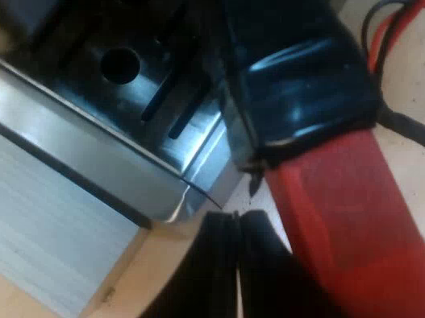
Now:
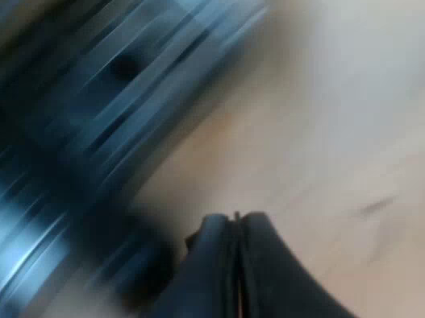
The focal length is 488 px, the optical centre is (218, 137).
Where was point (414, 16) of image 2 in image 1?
out of view
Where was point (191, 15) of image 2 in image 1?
out of view
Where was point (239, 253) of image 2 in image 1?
on the gripper
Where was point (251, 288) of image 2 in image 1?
on the gripper
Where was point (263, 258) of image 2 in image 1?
on the gripper
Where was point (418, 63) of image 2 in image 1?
out of view
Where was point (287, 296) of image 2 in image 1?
on the gripper
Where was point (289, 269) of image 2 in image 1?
on the gripper
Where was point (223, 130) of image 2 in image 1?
out of view
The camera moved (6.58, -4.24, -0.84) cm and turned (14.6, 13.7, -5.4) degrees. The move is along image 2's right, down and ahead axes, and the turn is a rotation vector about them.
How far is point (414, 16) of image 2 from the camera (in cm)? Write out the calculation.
Match in image 1: out of view, so can't triangulate
Depth by eye ≈ 49.6 cm
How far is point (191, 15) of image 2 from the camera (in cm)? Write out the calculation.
Match in image 1: out of view, so can't triangulate
Depth by eye ≈ 35.1 cm
